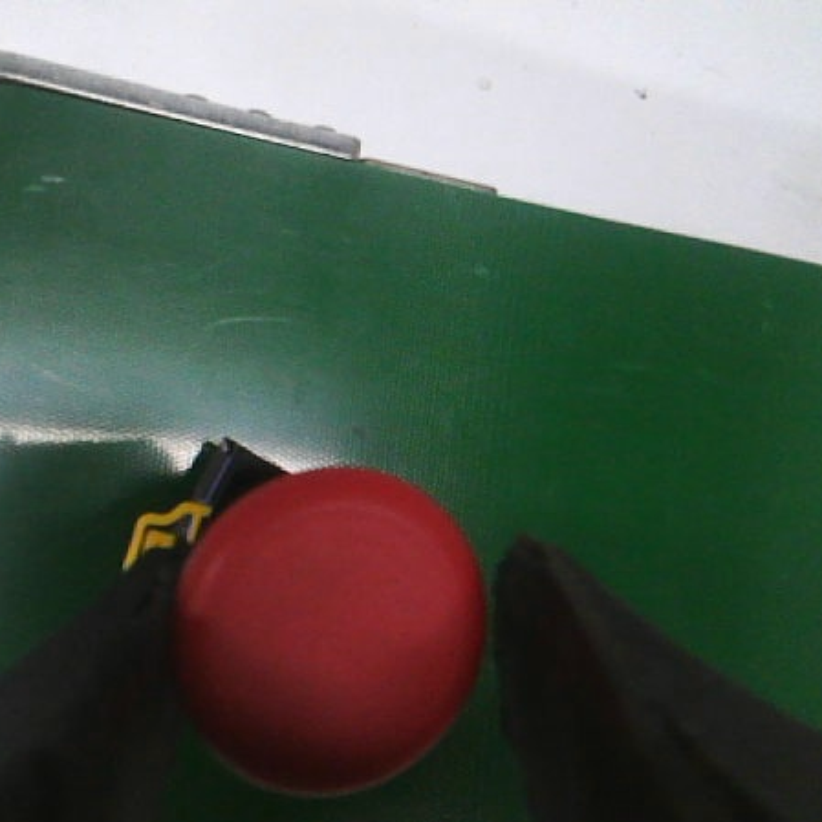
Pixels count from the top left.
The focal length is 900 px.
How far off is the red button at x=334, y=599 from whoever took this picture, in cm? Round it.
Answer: around 11cm
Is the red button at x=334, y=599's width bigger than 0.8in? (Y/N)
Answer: Y
